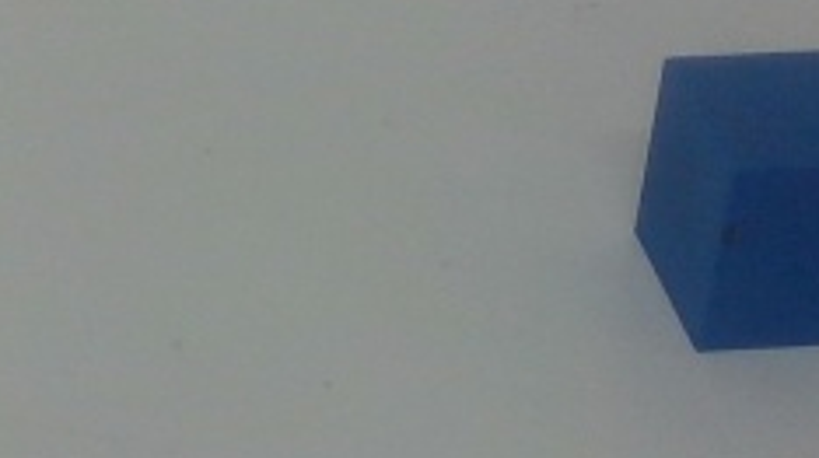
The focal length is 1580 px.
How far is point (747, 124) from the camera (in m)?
0.35
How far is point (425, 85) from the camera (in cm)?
47.3
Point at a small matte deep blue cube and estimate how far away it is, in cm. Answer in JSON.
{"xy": [803, 166], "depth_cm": 33.6}
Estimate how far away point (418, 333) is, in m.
0.38
